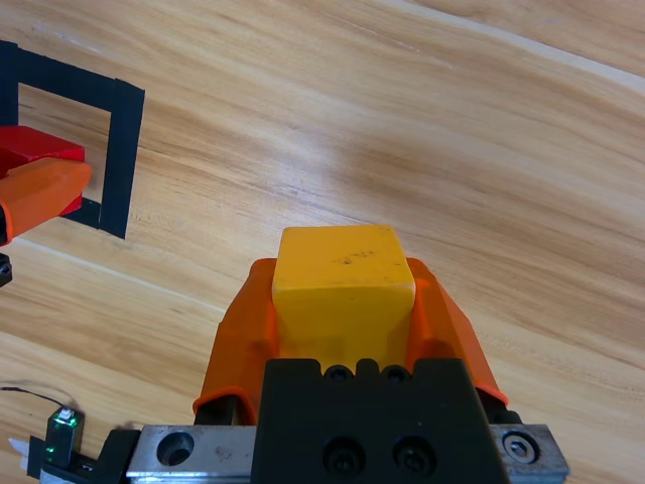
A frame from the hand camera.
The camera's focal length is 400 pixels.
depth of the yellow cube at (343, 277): 118 mm
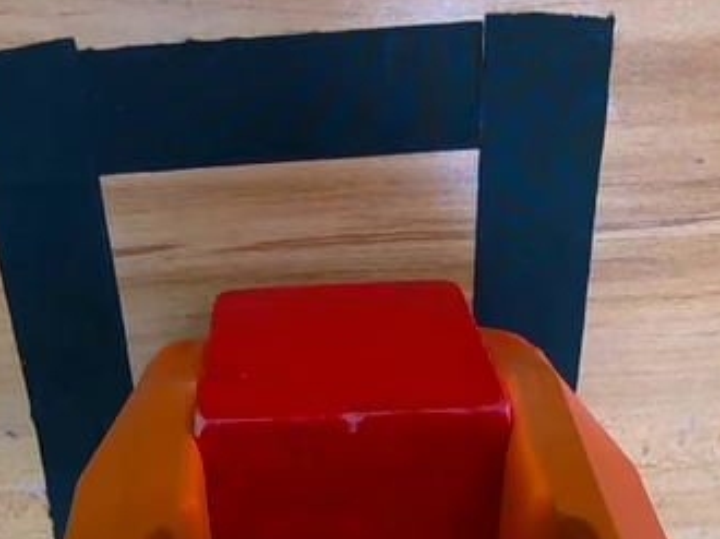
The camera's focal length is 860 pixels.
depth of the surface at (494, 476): 111 mm
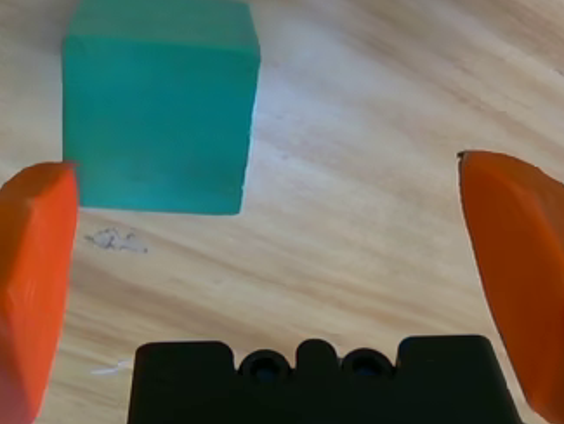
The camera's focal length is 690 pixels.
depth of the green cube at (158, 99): 142 mm
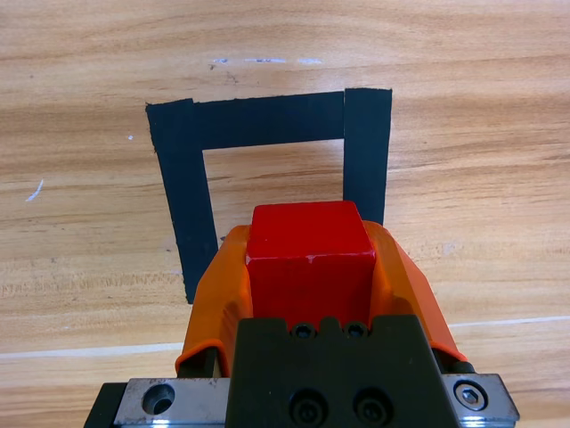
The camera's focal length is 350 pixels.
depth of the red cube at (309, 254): 106 mm
